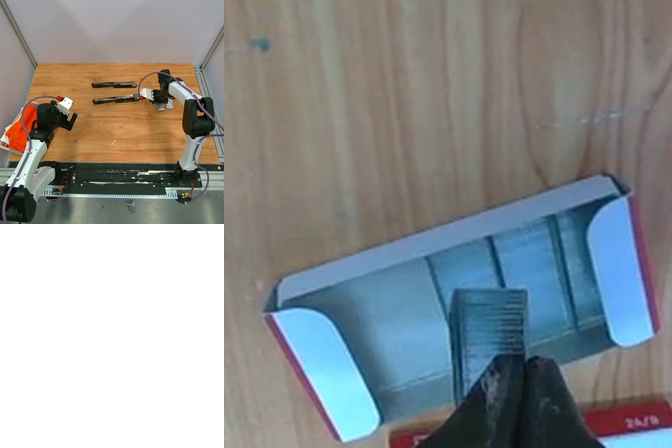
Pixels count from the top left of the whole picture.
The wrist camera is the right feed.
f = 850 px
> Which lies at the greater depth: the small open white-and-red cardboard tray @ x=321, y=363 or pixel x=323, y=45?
the small open white-and-red cardboard tray @ x=321, y=363
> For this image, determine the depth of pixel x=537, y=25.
14.6 cm
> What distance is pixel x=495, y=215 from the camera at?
16.5 cm
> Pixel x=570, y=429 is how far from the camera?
10.4 cm
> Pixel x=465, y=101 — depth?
15.3 cm
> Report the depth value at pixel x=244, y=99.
14.7 cm
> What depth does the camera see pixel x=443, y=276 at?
16.5 cm
